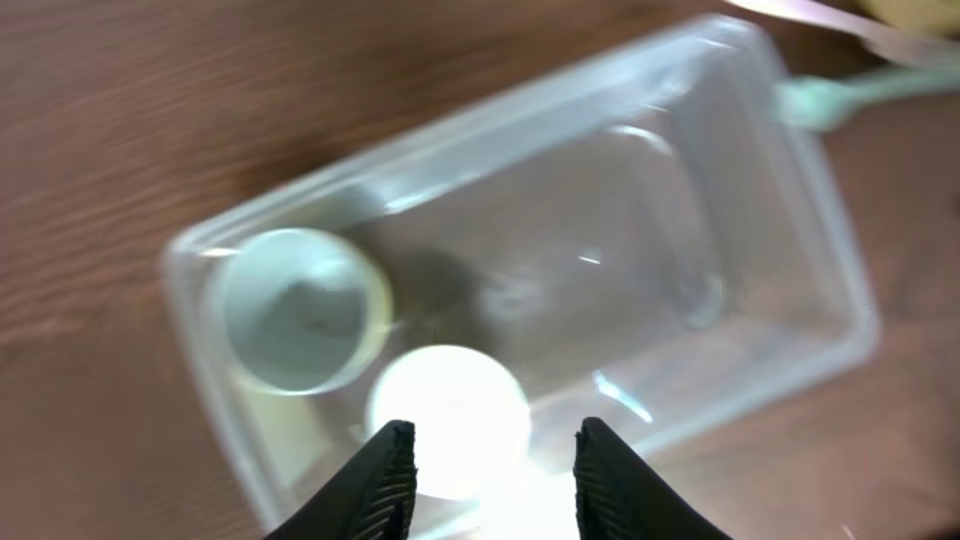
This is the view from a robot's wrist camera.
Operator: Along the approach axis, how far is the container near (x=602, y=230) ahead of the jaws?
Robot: approximately 9.6 inches
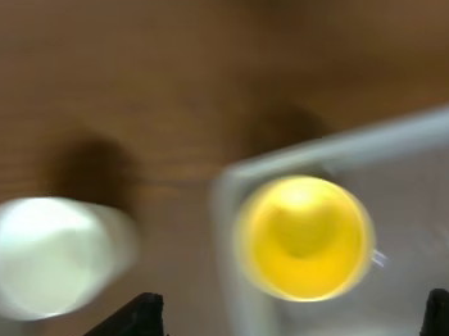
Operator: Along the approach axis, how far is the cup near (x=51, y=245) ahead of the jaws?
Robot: approximately 5.8 inches
